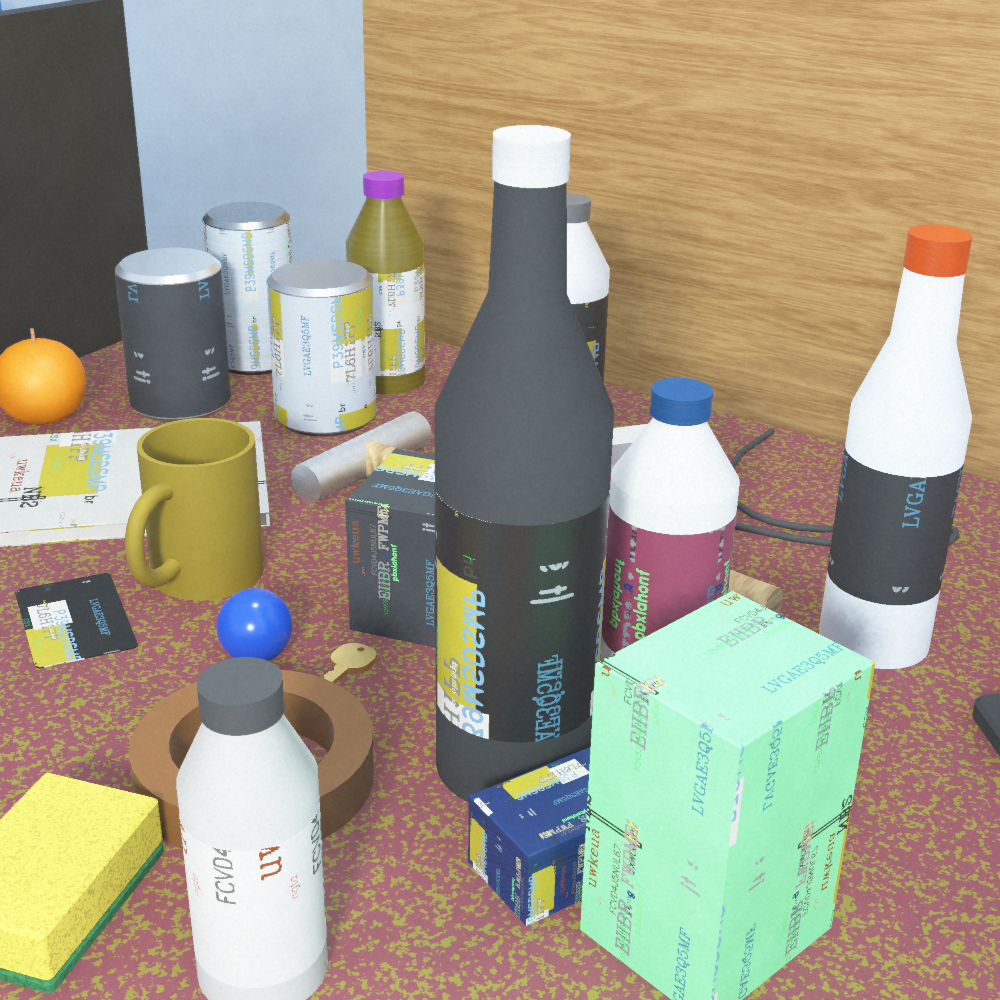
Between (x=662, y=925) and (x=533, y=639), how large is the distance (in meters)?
0.13

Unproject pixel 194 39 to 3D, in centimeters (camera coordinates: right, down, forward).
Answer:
(-82.1, -123.7, 379.9)

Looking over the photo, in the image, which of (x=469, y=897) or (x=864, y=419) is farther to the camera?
(x=864, y=419)

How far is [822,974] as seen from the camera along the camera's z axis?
0.56 meters

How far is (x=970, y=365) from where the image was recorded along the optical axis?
3.795 feet

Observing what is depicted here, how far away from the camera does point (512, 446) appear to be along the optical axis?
0.56 m

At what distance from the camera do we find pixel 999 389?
3.778 ft

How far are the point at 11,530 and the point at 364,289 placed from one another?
0.29m

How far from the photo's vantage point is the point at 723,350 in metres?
1.27

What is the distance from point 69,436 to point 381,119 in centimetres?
54.8

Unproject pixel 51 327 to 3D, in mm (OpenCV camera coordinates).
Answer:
(-401, -154, 1264)

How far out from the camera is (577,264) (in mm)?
974

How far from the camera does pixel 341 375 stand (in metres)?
0.99

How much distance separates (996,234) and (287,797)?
0.82 m

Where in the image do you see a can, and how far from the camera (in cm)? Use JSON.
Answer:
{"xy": [322, 346], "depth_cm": 97.4}

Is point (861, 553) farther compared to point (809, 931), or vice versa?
point (861, 553)

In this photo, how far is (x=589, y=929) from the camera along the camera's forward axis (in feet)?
1.90
